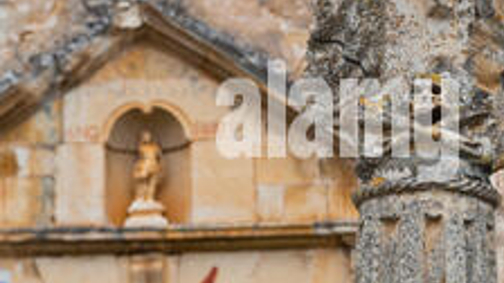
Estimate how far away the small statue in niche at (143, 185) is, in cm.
652.3
